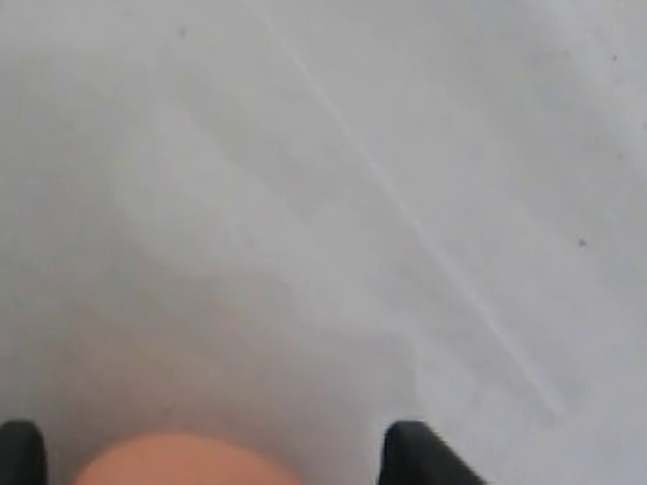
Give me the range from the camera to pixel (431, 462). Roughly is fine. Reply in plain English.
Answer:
I'd say 105 millimeters.
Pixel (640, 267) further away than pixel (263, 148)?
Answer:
yes
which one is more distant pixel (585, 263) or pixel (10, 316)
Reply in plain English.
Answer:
Pixel (585, 263) lies farther out.
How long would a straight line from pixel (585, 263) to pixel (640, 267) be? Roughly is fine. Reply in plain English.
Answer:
I get 9 millimeters.
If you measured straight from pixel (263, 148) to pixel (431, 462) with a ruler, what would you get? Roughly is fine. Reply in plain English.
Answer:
About 48 millimeters.
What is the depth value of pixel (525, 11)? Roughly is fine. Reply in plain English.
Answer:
Its depth is about 135 millimeters.
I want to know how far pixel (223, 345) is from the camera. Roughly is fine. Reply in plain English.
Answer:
It's roughly 127 millimeters from the lens.
